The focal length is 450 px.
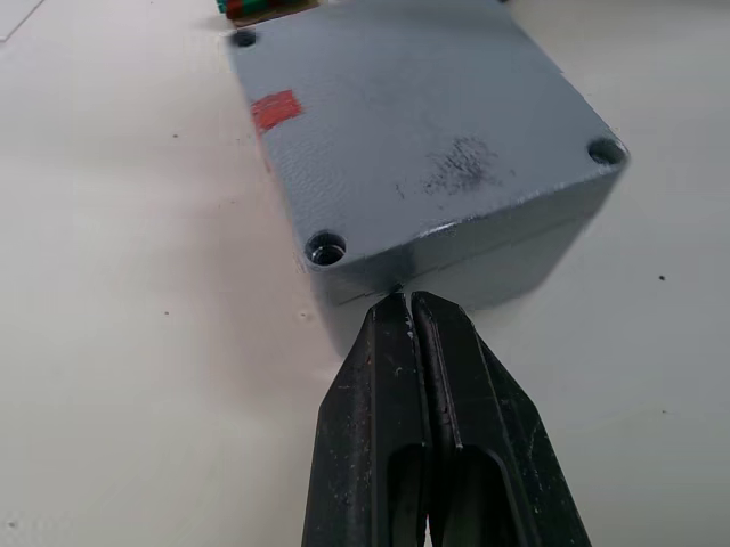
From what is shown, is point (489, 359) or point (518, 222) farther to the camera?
point (518, 222)

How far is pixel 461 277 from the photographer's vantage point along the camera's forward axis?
10.4 cm

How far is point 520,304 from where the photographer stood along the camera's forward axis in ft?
0.44

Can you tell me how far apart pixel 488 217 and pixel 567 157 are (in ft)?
0.08

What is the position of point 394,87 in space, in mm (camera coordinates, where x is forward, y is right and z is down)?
(105, 7, -43)

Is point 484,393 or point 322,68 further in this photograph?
point 322,68

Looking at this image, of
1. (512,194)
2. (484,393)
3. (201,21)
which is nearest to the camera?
(484,393)

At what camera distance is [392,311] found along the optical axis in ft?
0.29

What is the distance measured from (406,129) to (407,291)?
34 mm

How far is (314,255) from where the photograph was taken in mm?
84

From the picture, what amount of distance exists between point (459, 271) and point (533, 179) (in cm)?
2.5

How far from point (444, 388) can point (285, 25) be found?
0.10 m

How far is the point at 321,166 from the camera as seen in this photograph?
0.09 meters

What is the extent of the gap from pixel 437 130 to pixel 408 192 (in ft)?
0.06

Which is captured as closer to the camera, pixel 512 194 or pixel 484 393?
pixel 484 393

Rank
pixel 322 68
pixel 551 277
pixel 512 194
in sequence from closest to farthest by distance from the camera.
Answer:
pixel 512 194 → pixel 322 68 → pixel 551 277

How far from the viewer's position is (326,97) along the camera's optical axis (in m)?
0.10

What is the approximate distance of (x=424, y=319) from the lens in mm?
85

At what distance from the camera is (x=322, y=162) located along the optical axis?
0.305ft

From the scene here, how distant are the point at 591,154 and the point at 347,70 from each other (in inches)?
2.33

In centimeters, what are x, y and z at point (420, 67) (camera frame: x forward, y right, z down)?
(10.8, 1.3, -4.9)

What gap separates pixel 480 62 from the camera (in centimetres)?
10.8

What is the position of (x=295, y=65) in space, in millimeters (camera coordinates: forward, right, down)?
(112, -17, -51)
